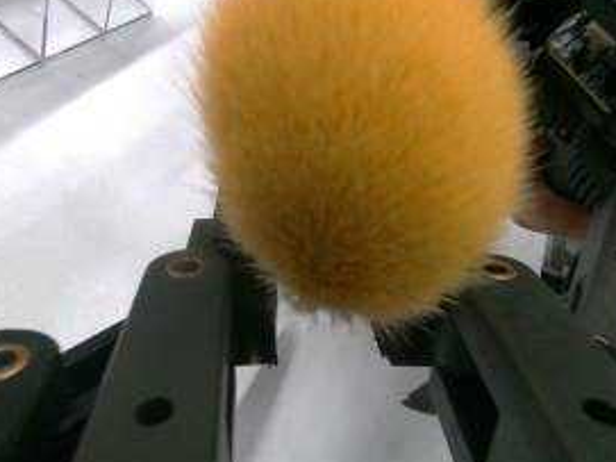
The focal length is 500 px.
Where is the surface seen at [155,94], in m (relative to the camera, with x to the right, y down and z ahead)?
(-0.081, -0.072, 0.258)

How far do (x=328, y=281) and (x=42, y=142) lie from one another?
19.0 cm

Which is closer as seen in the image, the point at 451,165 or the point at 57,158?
the point at 451,165

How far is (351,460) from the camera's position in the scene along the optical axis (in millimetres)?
204

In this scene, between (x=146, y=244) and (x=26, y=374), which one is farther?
(x=146, y=244)

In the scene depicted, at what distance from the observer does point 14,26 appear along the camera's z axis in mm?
234

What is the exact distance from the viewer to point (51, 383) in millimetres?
60

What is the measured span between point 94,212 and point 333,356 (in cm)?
12.3

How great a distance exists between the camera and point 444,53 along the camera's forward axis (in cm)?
6.7

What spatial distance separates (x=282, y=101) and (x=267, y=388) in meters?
0.160

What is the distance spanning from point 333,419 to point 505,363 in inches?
6.23

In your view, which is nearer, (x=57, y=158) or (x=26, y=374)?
(x=26, y=374)

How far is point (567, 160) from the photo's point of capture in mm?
154

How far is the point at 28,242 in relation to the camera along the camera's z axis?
0.189m

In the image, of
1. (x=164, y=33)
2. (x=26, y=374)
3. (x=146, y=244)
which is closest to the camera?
(x=26, y=374)

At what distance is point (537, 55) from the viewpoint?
0.492 ft

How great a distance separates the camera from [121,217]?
0.213m

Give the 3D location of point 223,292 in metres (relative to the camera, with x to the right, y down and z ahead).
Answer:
(-0.013, 0.010, 0.076)

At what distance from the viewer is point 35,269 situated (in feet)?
0.605

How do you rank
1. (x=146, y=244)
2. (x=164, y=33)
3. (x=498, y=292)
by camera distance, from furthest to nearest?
(x=164, y=33) → (x=146, y=244) → (x=498, y=292)

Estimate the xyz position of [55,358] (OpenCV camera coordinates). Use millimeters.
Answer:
(-33, 17, 63)

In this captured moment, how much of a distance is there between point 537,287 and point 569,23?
0.103 metres
